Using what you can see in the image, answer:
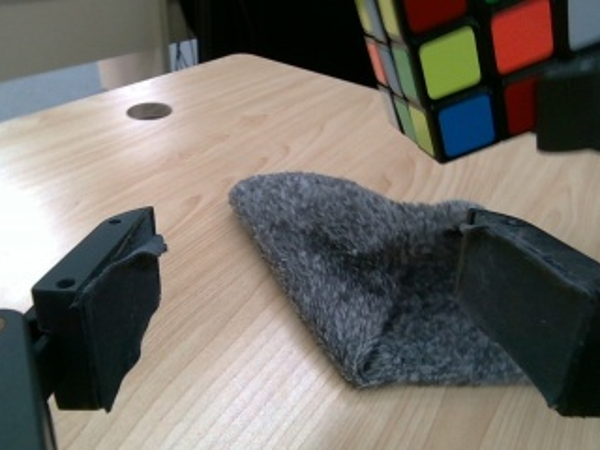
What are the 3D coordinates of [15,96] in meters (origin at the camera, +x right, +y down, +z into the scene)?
(-1.364, -0.618, 1.839)

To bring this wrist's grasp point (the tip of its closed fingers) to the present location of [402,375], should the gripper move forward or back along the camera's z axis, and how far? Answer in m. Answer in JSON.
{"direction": "forward", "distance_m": 0.087}

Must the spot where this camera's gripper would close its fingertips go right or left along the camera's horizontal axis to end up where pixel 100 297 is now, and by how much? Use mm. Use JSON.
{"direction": "left", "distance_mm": 36}

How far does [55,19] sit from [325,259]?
1.576 metres

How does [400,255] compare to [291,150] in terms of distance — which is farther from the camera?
[291,150]

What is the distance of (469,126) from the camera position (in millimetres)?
109

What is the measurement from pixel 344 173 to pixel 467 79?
0.264 meters

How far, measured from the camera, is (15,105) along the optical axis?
1.841m

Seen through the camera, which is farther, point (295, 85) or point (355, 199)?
point (295, 85)

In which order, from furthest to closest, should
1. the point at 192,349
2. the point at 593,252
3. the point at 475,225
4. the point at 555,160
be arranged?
the point at 555,160, the point at 593,252, the point at 192,349, the point at 475,225

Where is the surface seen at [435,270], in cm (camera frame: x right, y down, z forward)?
(8.1, 2.8, 25.2)

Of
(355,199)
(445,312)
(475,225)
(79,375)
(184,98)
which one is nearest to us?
(79,375)

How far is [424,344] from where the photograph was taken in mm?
217

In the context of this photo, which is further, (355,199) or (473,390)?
(355,199)

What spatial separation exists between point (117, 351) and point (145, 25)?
6.178 ft

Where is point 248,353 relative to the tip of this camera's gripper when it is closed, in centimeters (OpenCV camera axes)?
(-2.8, 6.5, 9.8)

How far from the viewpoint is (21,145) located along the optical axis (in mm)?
356

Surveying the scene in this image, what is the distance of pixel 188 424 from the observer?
0.581 feet

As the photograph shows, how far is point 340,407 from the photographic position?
0.192 metres

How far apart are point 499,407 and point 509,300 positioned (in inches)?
5.81

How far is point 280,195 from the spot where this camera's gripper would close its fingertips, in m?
0.171

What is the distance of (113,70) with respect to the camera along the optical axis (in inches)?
78.46

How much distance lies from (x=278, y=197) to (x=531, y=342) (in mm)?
212

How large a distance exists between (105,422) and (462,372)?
0.561ft

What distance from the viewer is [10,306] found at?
21.5 cm

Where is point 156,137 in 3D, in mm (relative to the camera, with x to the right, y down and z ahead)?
(-141, -86, 391)

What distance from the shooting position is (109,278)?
72mm
